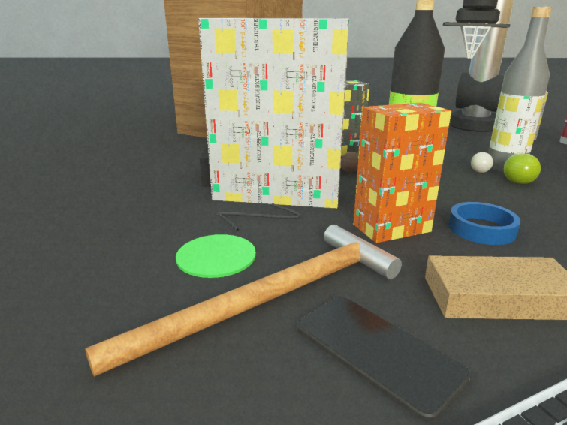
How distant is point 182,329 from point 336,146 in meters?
0.367

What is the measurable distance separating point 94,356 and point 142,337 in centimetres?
4.0

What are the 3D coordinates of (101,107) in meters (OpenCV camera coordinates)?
(-0.624, -0.363, 1.448)

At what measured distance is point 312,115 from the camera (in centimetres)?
62.6

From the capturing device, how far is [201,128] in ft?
3.535

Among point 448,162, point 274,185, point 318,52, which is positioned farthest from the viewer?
point 448,162

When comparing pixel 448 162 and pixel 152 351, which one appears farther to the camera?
pixel 448 162

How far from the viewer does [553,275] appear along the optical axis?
45.0 centimetres

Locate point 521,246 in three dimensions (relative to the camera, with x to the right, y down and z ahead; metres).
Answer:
(0.323, 0.046, 0.571)

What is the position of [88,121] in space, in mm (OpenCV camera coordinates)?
(-579, -271, 1250)

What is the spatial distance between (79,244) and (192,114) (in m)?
0.581

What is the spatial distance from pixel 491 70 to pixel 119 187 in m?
0.963

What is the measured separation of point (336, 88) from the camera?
60.5cm

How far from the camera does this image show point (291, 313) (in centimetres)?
44.2

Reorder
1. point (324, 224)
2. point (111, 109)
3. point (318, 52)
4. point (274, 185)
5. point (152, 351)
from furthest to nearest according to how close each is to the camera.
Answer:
point (111, 109) > point (274, 185) > point (324, 224) > point (318, 52) > point (152, 351)

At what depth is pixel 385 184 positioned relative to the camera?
54.4cm

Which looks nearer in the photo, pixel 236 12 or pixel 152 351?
pixel 152 351

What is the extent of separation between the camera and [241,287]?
0.440 metres

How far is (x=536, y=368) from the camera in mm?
374

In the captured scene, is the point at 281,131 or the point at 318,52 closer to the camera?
the point at 318,52

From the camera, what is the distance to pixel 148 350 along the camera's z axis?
1.246 ft

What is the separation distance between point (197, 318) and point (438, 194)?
19.87 inches

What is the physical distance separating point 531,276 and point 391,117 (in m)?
0.234
